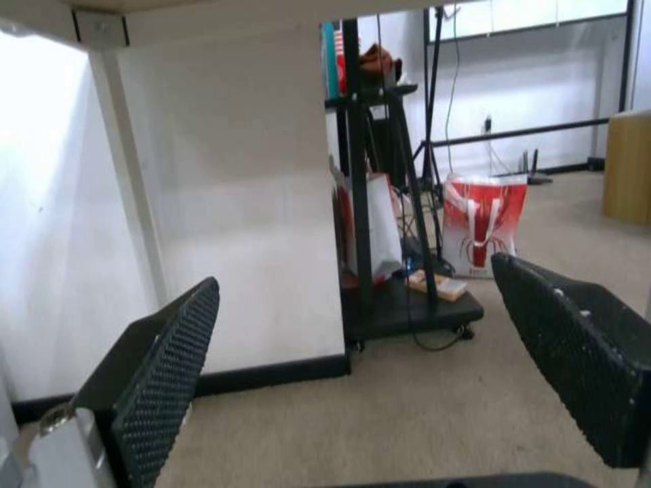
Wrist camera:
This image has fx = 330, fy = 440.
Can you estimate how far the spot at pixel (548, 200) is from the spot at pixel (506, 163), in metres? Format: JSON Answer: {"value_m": 0.775}
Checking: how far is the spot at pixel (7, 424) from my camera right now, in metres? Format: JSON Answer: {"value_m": 0.856}
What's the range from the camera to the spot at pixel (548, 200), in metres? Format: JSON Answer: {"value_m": 2.241}
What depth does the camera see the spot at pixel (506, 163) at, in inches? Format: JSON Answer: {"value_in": 115.7}
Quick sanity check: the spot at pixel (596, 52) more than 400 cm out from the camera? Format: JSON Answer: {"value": false}
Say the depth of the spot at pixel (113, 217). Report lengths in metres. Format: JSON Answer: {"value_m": 0.811}
